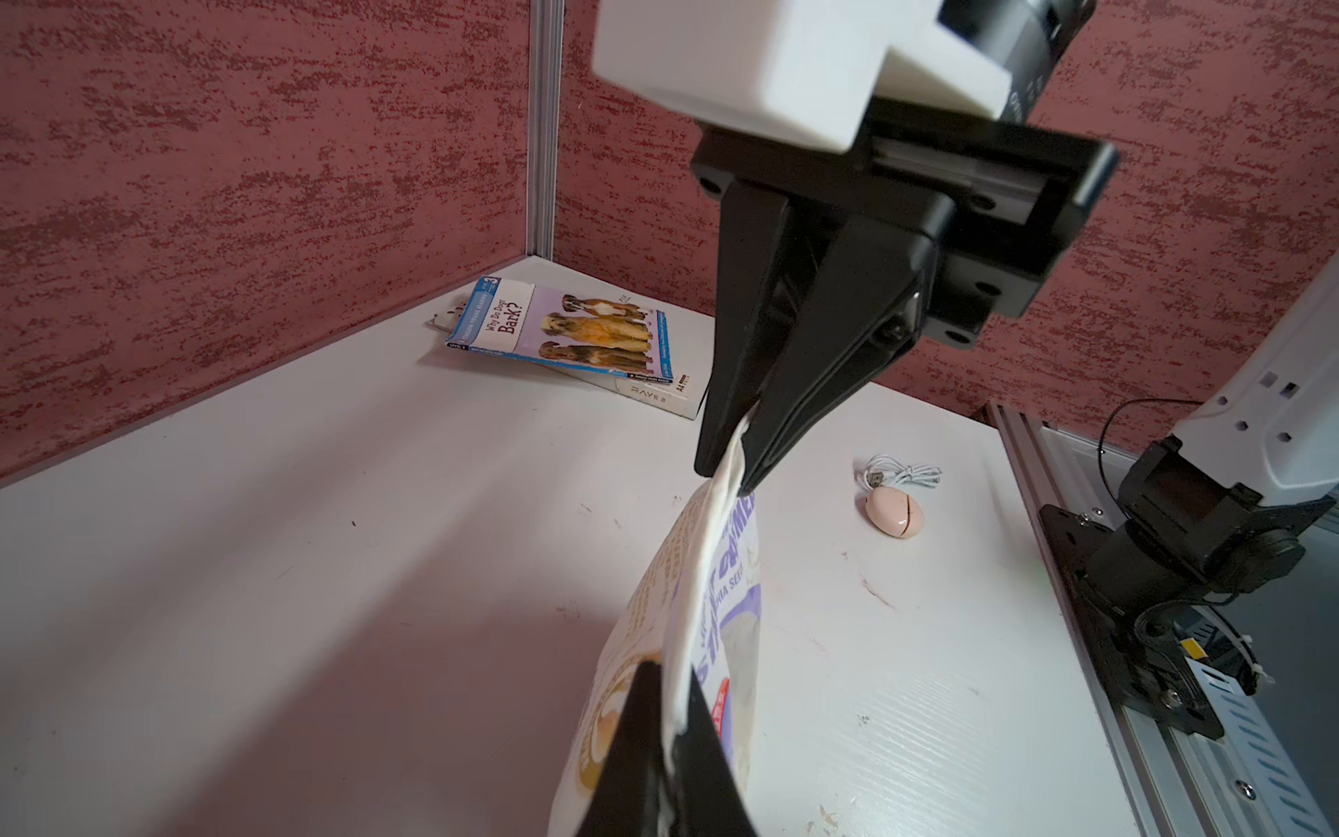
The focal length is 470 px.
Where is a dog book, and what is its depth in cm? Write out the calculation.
Position in the image: (523, 321)
Edges: (464, 309), (669, 350)
Span in pixels = sqrt((669 - 464)^2 + (350 - 309)^2) = 209 px
Physical span: about 22.7 cm
Depth = focal length * physical span / span in pixels = 470 * 22.7 / 209 = 51.0 cm
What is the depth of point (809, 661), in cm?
31.4
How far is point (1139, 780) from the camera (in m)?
0.30
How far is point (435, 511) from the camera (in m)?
0.34
